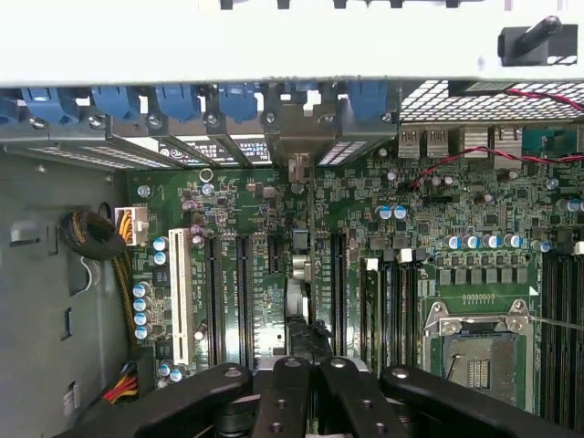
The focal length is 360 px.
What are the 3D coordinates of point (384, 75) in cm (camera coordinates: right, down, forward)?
(2.2, -3.5, 8.5)

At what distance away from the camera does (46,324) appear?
163mm

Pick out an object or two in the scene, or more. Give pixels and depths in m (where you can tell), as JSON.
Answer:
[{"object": "GPU", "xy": [296, 301]}, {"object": "CPU socket", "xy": [474, 351], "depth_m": 0.240}]

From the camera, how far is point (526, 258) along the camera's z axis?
0.786 ft

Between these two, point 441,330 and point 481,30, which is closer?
point 481,30

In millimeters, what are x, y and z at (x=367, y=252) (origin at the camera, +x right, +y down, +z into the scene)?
(50, 19, 237)

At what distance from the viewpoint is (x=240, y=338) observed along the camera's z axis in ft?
0.780

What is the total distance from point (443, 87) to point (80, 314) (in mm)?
206

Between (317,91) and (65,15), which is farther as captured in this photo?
(317,91)

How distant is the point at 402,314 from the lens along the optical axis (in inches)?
9.40

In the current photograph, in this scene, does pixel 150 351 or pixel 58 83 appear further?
pixel 150 351

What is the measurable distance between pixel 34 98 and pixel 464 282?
24.2 cm

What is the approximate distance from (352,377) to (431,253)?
15.9cm

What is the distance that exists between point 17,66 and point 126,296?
17.6cm

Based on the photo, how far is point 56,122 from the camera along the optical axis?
11.9 cm

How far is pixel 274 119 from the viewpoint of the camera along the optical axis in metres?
0.125

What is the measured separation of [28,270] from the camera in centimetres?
15.2

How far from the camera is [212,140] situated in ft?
0.464
